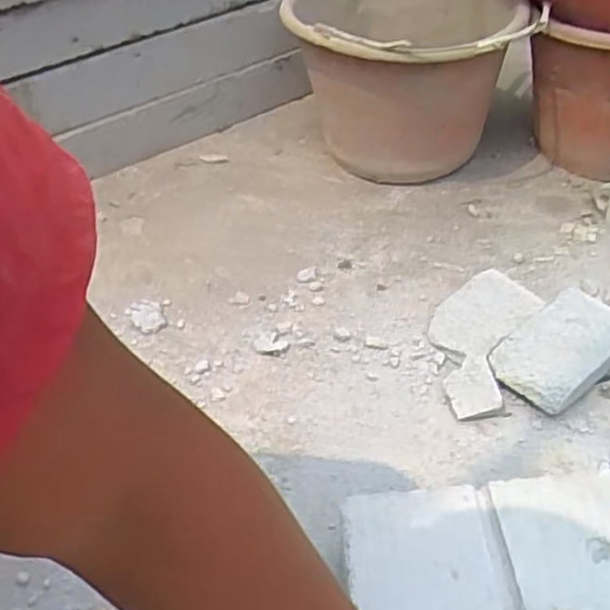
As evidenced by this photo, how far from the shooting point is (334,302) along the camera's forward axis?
72.4cm

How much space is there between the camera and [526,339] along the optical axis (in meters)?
0.622

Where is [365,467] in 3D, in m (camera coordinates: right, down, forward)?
(0.051, 0.136, 0.578)

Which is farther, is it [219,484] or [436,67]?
[436,67]

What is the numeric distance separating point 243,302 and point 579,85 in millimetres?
444

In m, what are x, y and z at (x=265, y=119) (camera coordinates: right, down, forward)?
(-0.059, -0.279, 1.021)

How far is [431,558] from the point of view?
43.8 centimetres

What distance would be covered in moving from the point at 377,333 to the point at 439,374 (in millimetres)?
79

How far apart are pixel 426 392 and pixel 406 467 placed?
0.079m

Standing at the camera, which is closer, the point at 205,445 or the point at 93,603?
the point at 205,445

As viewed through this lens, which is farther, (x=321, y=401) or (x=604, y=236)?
(x=604, y=236)

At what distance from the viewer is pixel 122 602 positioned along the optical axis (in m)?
0.274

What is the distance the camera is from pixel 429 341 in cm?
66.9

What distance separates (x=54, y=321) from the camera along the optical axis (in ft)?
0.571

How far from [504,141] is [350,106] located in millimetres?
243

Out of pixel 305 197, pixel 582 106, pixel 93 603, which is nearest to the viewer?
pixel 93 603

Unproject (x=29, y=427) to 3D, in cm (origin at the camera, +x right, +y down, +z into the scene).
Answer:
(-7.0, 3.1, 17.5)

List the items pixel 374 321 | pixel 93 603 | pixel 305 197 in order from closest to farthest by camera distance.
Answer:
1. pixel 93 603
2. pixel 374 321
3. pixel 305 197

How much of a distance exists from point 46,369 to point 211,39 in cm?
85.0

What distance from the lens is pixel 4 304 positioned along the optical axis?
161 millimetres

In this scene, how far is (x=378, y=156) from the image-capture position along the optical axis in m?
0.834

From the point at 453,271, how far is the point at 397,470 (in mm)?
258

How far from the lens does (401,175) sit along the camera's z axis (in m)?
0.849
